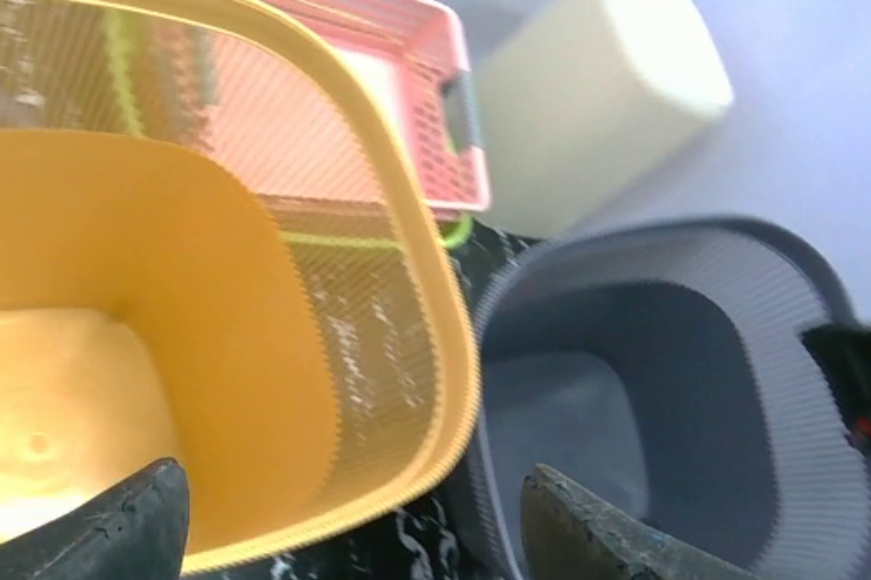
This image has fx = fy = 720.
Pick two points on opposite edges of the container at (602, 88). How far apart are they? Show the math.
True span: about 22.2 cm
Opposite edges: (523, 25), (638, 178)
Span in the image = sqrt((638 - 523)^2 + (178 - 25)^2) = 191 px
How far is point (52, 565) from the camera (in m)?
0.085
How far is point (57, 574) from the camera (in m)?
0.085
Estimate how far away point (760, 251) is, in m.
0.470
